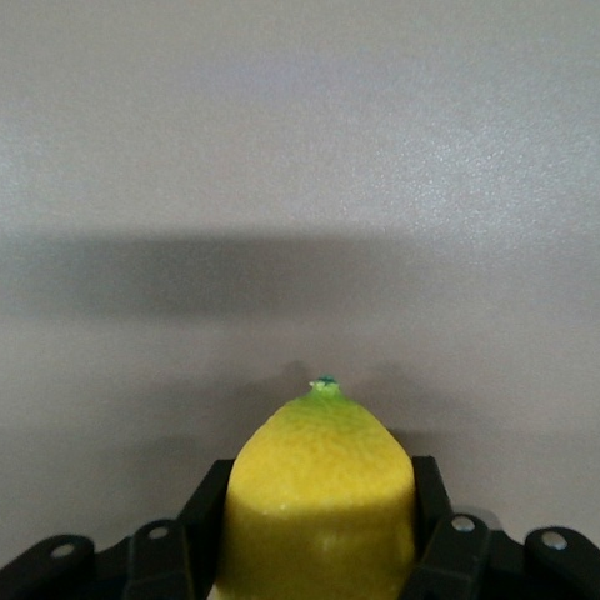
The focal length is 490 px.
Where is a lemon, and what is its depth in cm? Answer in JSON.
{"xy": [319, 513], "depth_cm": 12.0}
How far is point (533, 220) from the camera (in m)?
0.162
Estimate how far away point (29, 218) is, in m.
0.162
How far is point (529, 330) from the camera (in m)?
0.167
